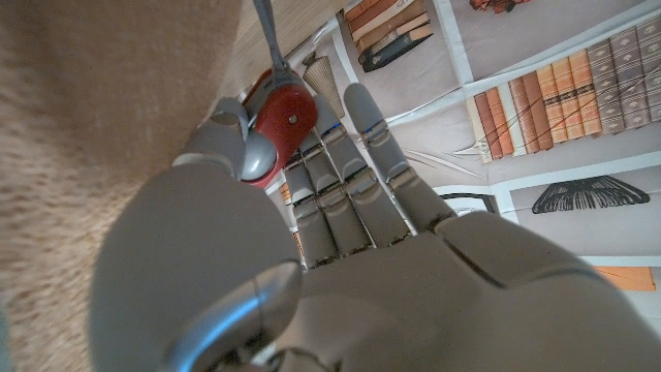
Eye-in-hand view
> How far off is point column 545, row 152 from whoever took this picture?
around 33.6 cm
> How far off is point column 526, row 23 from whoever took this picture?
around 29.7 cm
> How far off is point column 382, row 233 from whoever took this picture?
around 10.0 cm
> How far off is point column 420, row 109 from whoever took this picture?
around 40.6 cm
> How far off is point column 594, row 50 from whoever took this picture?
around 27.4 cm
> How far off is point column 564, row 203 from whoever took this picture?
around 34.8 cm
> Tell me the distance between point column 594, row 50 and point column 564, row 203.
around 19.1 cm
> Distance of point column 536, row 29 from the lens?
around 29.4 cm
